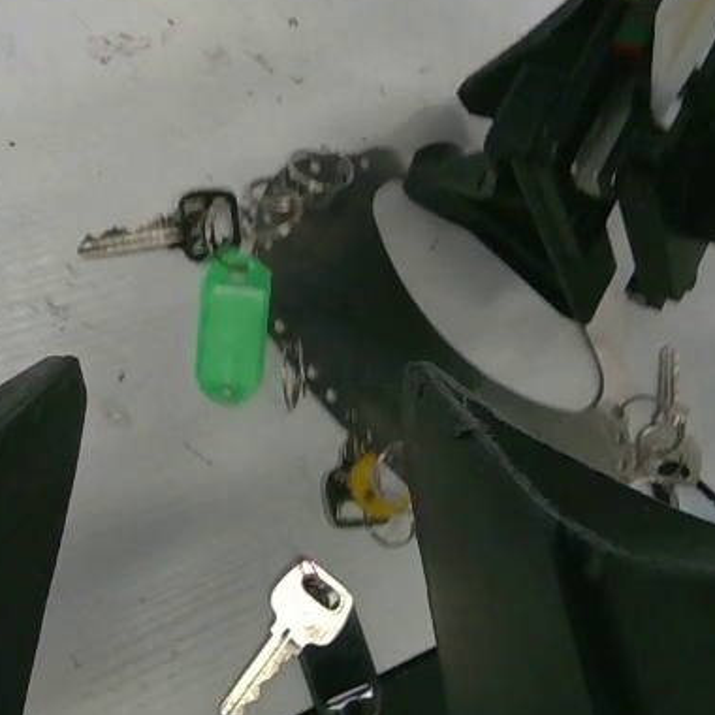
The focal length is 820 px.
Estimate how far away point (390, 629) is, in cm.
26.7
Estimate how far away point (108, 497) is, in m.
0.249
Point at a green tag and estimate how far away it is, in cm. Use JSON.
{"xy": [236, 290], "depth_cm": 26.6}
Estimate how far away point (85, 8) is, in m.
0.276
